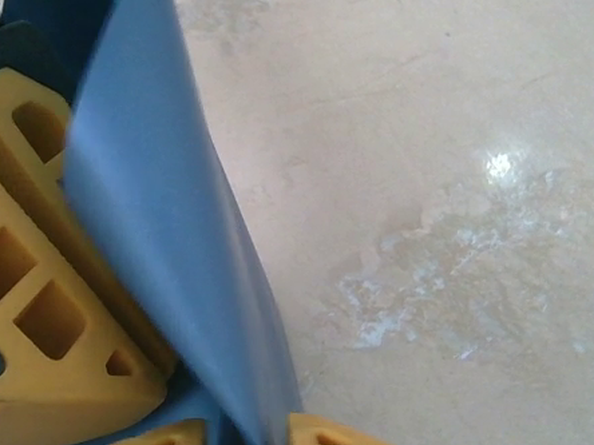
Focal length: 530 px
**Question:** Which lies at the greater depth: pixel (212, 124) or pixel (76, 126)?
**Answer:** pixel (212, 124)

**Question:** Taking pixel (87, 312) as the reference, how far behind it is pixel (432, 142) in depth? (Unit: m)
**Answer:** 0.246 m

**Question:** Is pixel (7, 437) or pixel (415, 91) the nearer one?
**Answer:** pixel (7, 437)

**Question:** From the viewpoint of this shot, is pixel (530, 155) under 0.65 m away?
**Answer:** yep

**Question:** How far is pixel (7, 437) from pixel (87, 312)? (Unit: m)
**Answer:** 0.021 m

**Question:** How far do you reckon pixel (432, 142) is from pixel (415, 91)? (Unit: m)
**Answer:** 0.046 m

